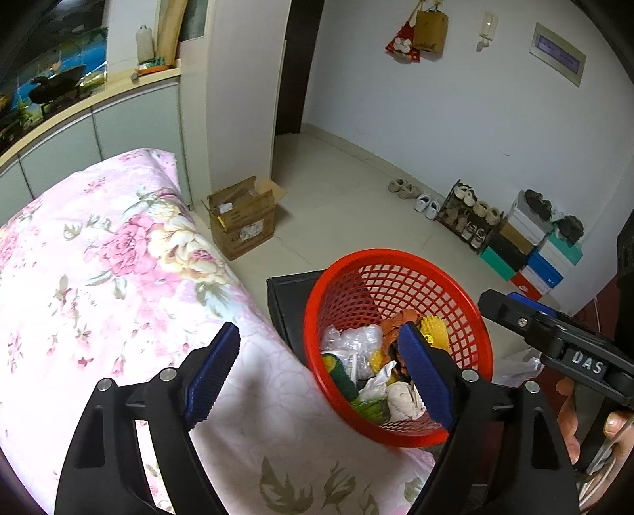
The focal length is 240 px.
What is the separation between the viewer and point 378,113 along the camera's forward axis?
1.620 metres

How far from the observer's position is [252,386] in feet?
0.462

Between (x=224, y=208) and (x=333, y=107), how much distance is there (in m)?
1.533

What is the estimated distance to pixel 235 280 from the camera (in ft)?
0.712

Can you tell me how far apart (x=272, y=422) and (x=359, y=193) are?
158.5cm

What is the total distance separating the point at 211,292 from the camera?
180mm

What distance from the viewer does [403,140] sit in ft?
5.291

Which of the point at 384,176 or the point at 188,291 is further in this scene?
the point at 384,176

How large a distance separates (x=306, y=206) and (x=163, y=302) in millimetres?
1272

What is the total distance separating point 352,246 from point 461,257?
73.4 centimetres

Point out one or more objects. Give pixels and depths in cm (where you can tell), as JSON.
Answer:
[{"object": "floral bedspread", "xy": [99, 258]}, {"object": "cardboard box", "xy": [241, 218], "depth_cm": 94.3}, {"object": "shoe rack", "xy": [468, 221], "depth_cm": 137.5}]

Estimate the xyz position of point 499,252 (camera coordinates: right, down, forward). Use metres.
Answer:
(1.198, -0.072, 1.279)

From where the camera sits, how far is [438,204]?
154.1 cm

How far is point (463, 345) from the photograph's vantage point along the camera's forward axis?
0.795ft

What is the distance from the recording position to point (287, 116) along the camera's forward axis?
6.430 feet

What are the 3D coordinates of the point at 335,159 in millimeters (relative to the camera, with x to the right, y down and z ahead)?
(155, -840, 1846)

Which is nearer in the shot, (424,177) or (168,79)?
(168,79)

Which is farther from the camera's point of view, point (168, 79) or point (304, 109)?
point (304, 109)
